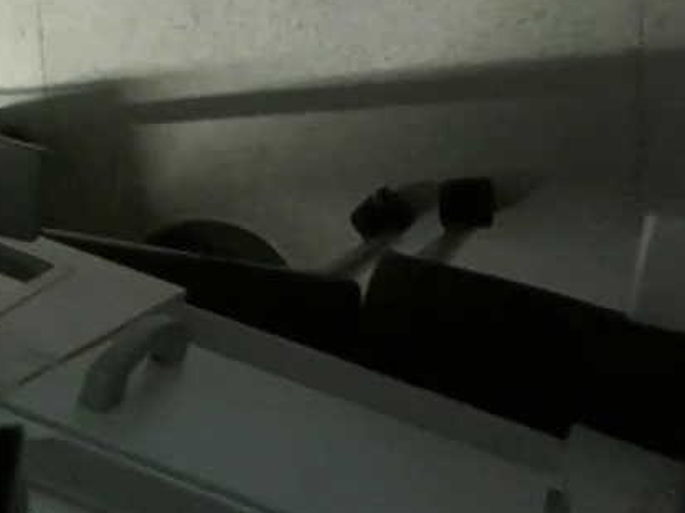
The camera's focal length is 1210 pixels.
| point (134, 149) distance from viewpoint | 129 cm |
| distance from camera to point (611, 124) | 121 cm |
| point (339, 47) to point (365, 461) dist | 74 cm |
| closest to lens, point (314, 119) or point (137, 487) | point (137, 487) |
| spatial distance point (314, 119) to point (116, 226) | 24 cm |
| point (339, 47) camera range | 124 cm |
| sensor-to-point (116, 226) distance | 130 cm |
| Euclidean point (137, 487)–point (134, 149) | 88 cm |
